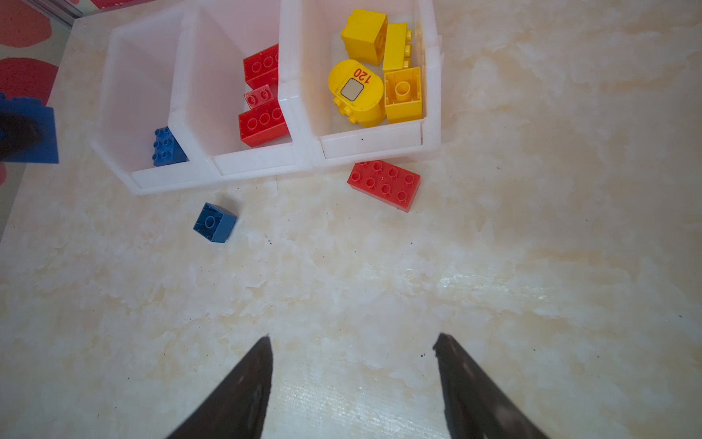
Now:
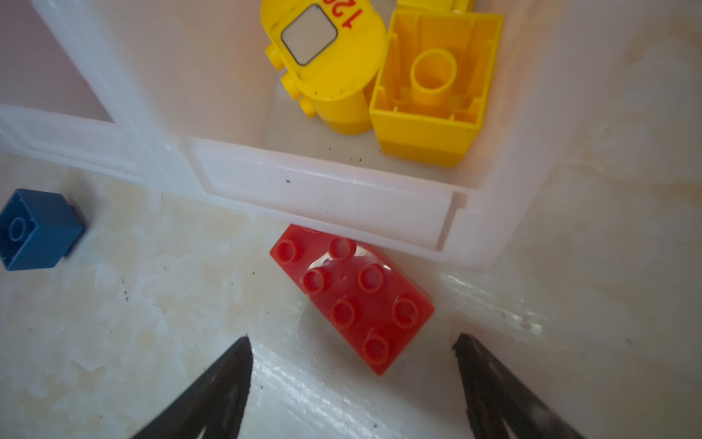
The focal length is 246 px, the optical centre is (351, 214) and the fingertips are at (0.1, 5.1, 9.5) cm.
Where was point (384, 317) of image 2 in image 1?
[401, 184]
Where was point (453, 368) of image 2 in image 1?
[436, 203]
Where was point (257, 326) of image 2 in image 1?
[345, 226]
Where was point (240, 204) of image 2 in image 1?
[335, 160]
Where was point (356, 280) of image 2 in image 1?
[387, 175]
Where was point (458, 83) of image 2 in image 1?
[411, 90]
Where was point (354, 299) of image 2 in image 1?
[388, 182]
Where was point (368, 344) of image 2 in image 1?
[398, 195]
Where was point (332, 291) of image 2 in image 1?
[378, 183]
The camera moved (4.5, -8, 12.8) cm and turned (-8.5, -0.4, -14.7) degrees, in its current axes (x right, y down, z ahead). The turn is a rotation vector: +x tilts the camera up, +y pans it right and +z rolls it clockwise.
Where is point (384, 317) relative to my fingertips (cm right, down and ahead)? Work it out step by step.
Match in image 1: (401, 184)
Lens distortion: small, but non-square pixels can throw off triangulation
Depth by eye ~ 9.0 cm
Right of the camera ~ 1.2 cm
Down from the camera ~ 3.6 cm
From the fingertips = (right, down, depth) - fingertips = (1.2, 3.6, 9.0) - (0.1, 5.1, 9.5) = (1.1, -1.5, -0.5) cm
Would closing now pinch that exact spot? maybe
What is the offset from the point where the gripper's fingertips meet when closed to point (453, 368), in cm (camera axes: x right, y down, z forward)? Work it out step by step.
Match in image 1: (436, 203)
Lens distortion: small
Corrected for the turn = (436, 203) rotated by (8.5, 0.4, 14.7) degrees = (444, 189)
Disparity in y = 189 - 368 = -179 px
Pixels from centre = 189 - 214 = -25 px
Depth = (focal length * move down - pixels from centre * move ahead) / disparity = (246 * (-8) - (-25) * 12.8) / (-179) = (-1968 - (-320)) / (-179) = -1648 / (-179) = 9.2 cm
Right of the camera ~ 3.8 cm
Down from the camera ~ 5.4 cm
From the fingertips = (right, down, depth) - fingertips = (3.8, 5.4, 9.2) - (0.1, 5.1, 9.5) = (3.7, 0.3, -0.3) cm
Would closing now pinch that exact spot? maybe
